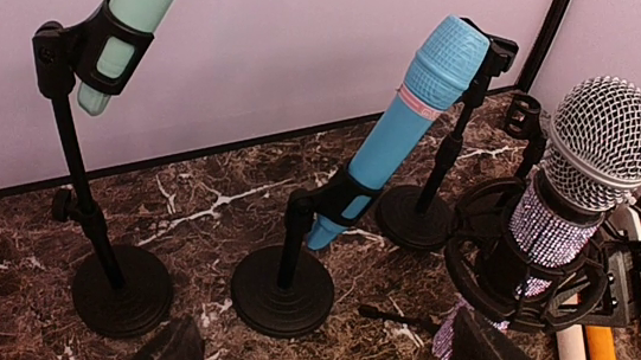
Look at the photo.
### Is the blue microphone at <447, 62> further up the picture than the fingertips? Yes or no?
yes

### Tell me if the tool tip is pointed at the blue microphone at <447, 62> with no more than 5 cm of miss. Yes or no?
no

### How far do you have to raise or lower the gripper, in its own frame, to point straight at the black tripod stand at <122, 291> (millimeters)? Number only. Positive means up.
-219

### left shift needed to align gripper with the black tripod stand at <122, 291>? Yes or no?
yes

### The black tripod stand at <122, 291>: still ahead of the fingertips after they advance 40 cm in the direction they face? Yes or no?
no

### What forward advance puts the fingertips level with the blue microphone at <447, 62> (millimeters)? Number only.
192

